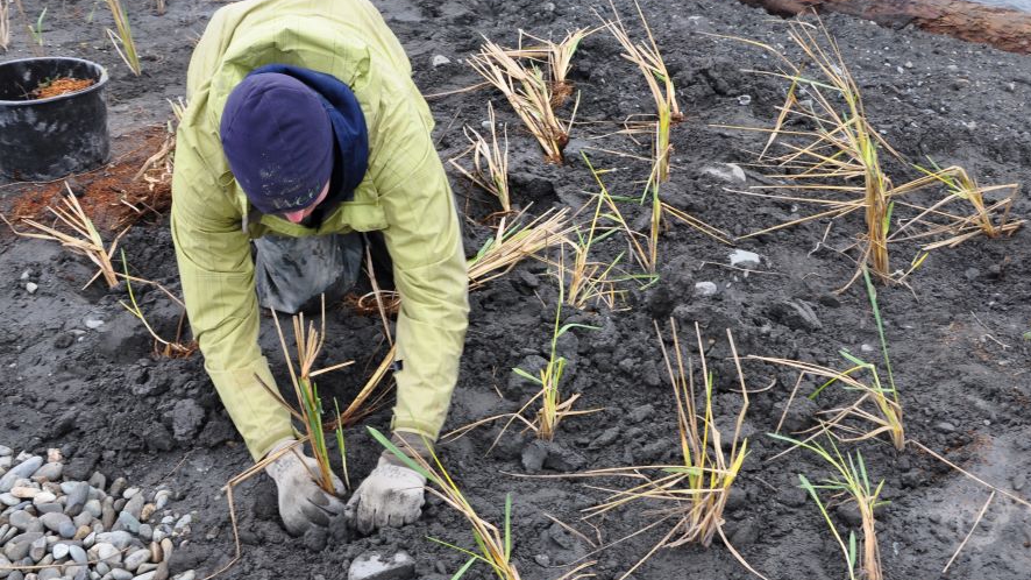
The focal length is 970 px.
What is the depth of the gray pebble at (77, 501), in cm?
243.8
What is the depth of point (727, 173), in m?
3.588
